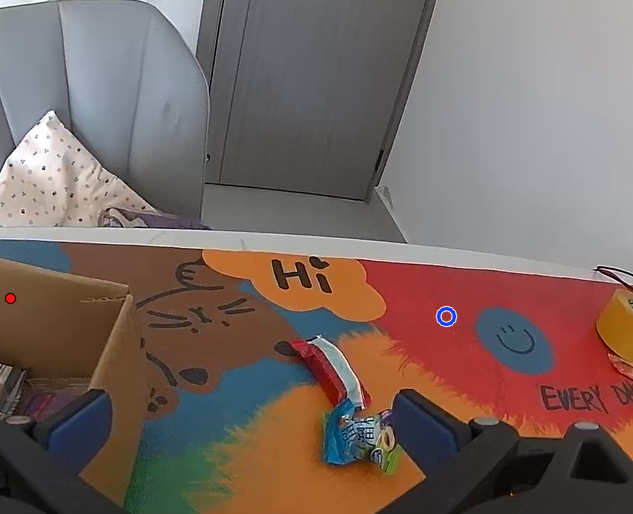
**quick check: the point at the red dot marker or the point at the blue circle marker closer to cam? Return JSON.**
{"value": "point at the red dot marker"}

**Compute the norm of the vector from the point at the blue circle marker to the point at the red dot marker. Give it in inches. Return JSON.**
{"value_in": 13.9}

